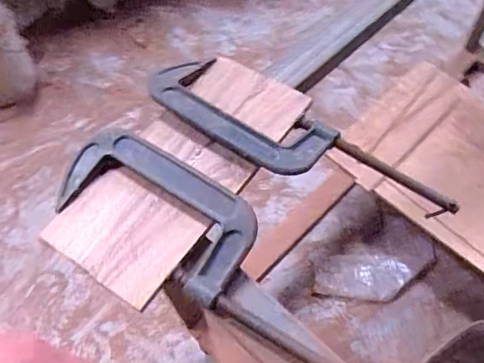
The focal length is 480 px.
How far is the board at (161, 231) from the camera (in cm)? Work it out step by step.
Opposite edges: (257, 71), (89, 274)
True size ≈ 31.8 cm
Apparent size = √((257 - 89)² + (274 - 71)²) = 264 px
Distance = focal length · true size / apparent size = 480 · 31.8 / 264 = 57.8 cm
